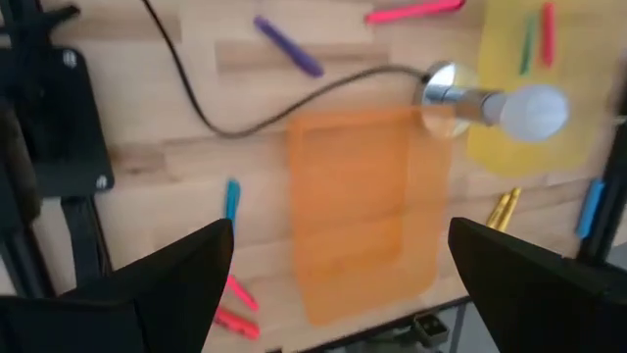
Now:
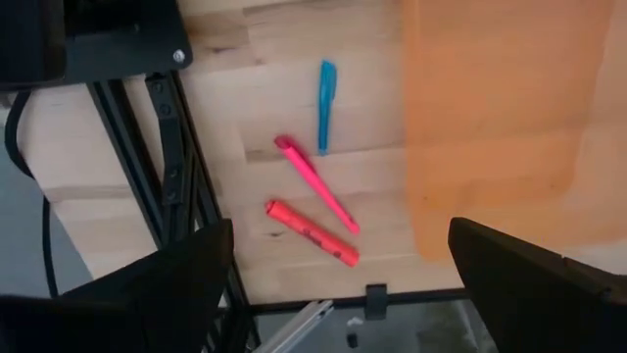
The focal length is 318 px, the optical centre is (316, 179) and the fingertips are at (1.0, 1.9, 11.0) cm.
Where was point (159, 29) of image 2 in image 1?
[84, 161]
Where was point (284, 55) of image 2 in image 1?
[196, 176]
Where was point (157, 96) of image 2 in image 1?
[74, 217]
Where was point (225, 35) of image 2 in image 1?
[143, 159]
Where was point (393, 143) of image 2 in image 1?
[281, 237]
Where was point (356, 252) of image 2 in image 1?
[256, 326]
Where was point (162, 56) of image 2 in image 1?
[83, 183]
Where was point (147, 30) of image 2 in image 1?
[71, 161]
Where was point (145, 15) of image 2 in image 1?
[71, 148]
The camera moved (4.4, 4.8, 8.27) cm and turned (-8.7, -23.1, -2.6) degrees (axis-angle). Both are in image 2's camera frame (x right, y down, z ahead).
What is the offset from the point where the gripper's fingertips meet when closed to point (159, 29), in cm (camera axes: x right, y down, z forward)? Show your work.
Same point in image 1: (84, 161)
Lens distortion: small
Without the rotation = (84, 161) rotated by (8.7, 23.1, 2.6) degrees = (242, 112)
Shift in x = 242 - 159 = 83 px
Pixels from centre = 242 - 316 = -74 px
Depth = (focal length * move right - pixels from centre * move ahead) / shift = (318 * 4.4 - (-74) * 8.27) / 83 = (1399.2 - (-611.98)) / 83 = 2011.18 / 83 = 24.2 cm
Right of the camera ≈ -12.1 cm
Down from the camera ≈ -11.5 cm
Offset = (right, down, depth) - fingertips = (-12.1, -11.5, 24.2) - (1.0, 1.9, 11.0) = (-13.1, -13.4, 13.2) cm
Is that point where the fingertips would close? no
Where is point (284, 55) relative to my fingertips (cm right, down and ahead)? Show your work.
Same point in image 1: (196, 176)
Lens distortion: small
Without the rotation = (196, 176) rotated by (8.7, 23.1, 2.6) degrees = (330, 126)
Shift in y = 126 - 55 = 71 px
Pixels from centre = 126 - 179 = -53 px
Depth = (focal length * move down - pixels from centre * move ahead) / shift = (318 * 4.8 - (-53) * 8.27) / 71 = (1526.4 - (-438.31)) / 71 = 1964.71 / 71 = 27.7 cm
Right of the camera = (x - centre x) * depth / focal length = (284 - 316) * 27.7 / 318 = -2.8 cm
Down from the camera = (y - centre y) * depth / focal length = (55 - 179) * 27.7 / 318 = -10.8 cm
Offset = (right, down, depth) - fingertips = (-2.8, -10.8, 27.7) - (1.0, 1.9, 11.0) = (-3.8, -12.7, 16.7) cm
Is that point where the fingertips would close? no
